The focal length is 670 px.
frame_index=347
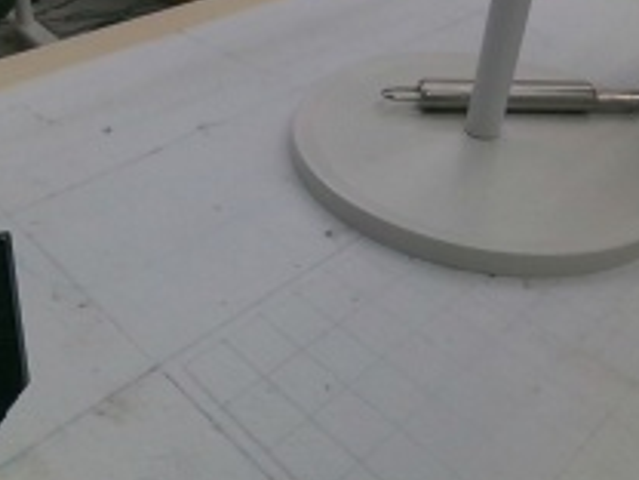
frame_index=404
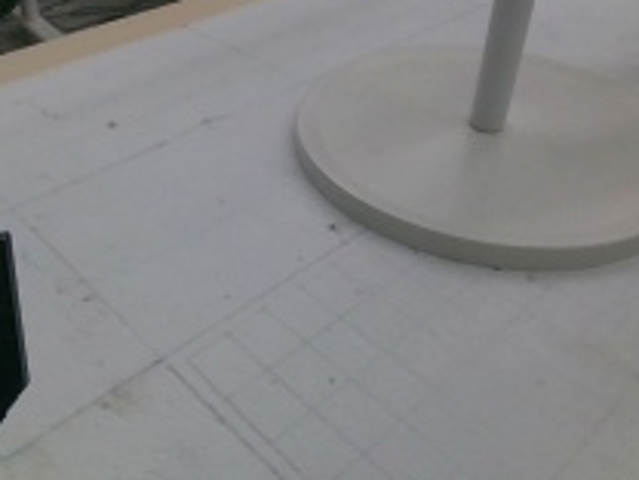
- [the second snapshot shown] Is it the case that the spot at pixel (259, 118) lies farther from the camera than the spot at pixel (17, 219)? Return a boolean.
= true
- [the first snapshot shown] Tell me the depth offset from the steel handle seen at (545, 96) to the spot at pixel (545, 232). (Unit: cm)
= -8.3
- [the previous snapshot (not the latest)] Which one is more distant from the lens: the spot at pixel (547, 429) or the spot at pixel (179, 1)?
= spot at pixel (179, 1)
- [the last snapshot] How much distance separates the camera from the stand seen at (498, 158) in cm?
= 34.6
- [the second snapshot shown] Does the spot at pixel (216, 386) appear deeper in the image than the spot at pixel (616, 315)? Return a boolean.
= false
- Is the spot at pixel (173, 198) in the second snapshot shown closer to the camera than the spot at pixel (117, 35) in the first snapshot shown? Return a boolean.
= true
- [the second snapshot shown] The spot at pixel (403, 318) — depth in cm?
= 27.2
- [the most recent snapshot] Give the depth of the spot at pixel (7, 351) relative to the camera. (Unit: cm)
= 8.8
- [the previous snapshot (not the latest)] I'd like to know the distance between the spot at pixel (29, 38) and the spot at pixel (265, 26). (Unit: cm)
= 157.0
